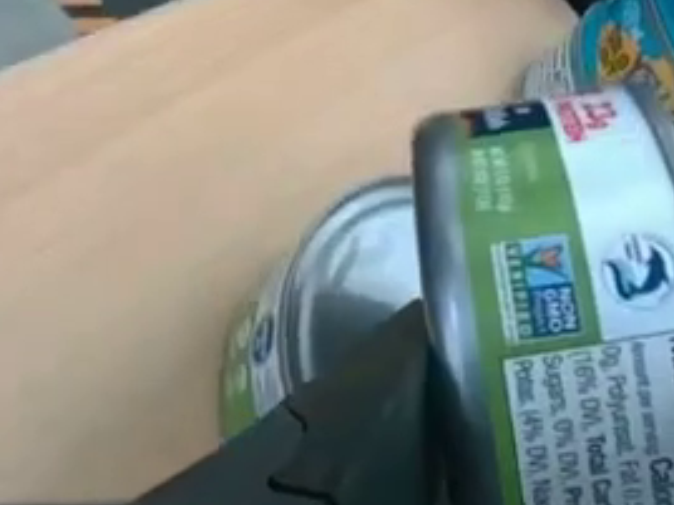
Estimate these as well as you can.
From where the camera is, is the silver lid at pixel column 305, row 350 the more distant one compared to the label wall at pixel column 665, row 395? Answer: yes
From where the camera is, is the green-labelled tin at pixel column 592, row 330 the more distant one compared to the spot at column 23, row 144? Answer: no
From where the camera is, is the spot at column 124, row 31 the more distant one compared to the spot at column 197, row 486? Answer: yes
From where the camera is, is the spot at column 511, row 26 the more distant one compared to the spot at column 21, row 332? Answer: yes
